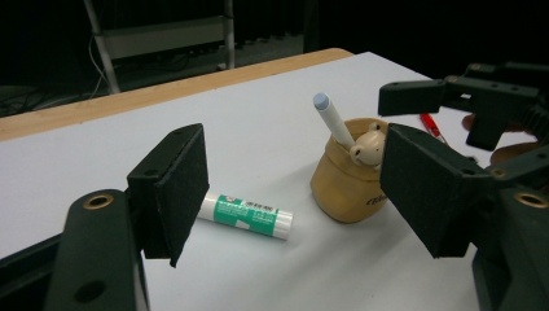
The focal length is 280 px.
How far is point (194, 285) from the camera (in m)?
0.222
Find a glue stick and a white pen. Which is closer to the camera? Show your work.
Glue stick: at (246, 215), depth ≈ 25.2 cm
White pen: at (325, 106), depth ≈ 21.1 cm
Depths: 21.1 < 25.2
Closer: white pen
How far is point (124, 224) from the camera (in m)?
0.062
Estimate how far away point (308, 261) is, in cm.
24.5
